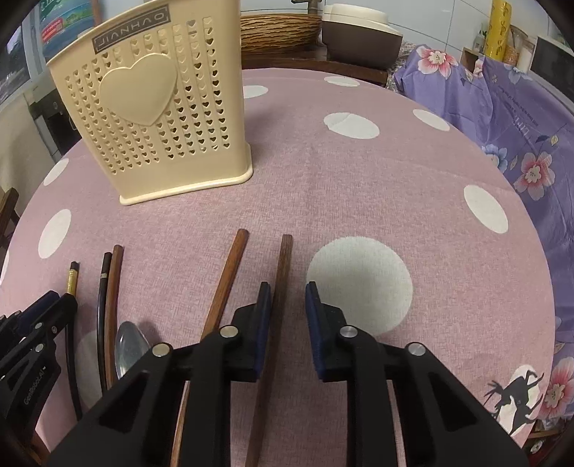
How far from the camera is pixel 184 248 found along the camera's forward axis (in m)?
0.15

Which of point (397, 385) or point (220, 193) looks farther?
point (220, 193)

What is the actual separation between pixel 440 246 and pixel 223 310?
0.535 feet

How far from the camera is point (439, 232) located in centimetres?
15.6

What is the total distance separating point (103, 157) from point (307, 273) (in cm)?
17.9

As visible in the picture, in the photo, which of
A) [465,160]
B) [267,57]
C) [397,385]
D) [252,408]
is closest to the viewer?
[397,385]

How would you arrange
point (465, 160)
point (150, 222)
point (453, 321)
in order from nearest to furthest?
1. point (453, 321)
2. point (150, 222)
3. point (465, 160)

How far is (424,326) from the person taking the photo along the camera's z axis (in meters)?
0.11

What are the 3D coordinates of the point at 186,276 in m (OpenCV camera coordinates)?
(-0.065, 0.028, 0.134)

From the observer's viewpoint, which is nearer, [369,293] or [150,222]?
[369,293]

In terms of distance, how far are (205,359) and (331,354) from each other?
0.141ft

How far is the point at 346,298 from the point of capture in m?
0.13

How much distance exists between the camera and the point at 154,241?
150 millimetres

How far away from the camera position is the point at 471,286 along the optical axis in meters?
0.13

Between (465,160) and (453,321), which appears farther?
(465,160)

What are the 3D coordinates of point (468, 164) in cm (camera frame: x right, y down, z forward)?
(24.4, -9.2, 21.9)

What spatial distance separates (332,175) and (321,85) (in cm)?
25.3

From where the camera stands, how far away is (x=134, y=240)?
0.491ft

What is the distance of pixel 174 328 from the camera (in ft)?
0.38

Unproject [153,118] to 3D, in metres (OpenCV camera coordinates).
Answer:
(-0.089, -0.076, 0.117)

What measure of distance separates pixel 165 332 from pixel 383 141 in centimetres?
27.4

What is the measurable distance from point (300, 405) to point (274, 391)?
0.052ft

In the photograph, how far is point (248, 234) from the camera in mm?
154
